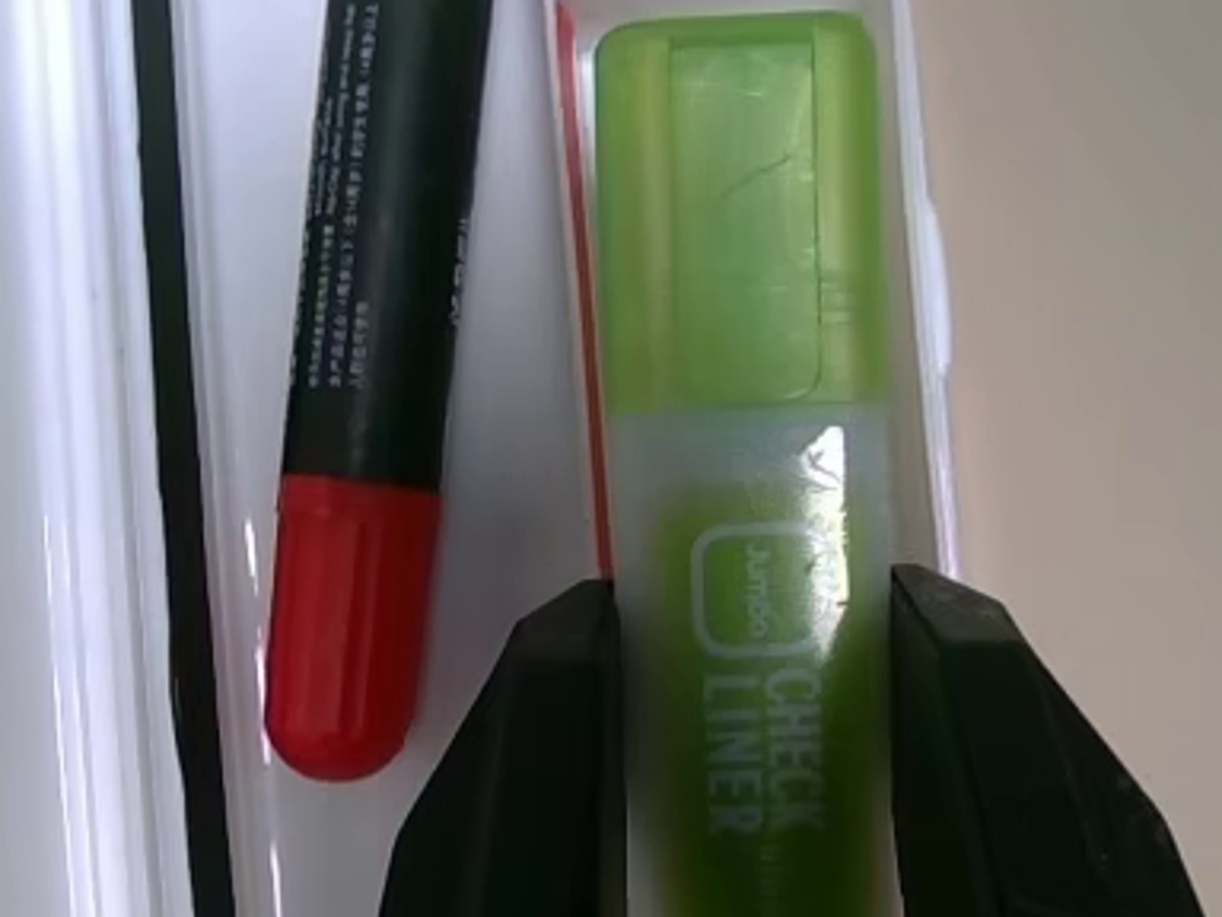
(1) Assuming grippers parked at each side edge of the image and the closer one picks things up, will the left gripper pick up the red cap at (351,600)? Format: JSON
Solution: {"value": "yes"}
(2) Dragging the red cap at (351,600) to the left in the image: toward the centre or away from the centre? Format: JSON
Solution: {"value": "away from the centre"}
